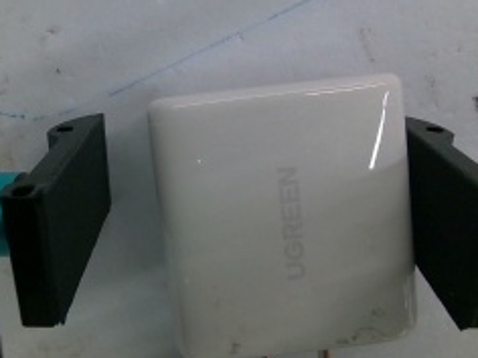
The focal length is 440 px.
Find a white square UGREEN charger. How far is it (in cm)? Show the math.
Position in the image: (280, 156)
Edges: (273, 88), (303, 351)
Apparent size = √((303 - 273)² + (351 - 88)²) = 265 px
True size ≈ 4.8 cm
Depth = focal length · true size / apparent size = 440 · 4.8 / 265 = 8.0 cm
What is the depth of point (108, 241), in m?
0.105
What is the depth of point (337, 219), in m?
0.078
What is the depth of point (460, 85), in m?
0.102
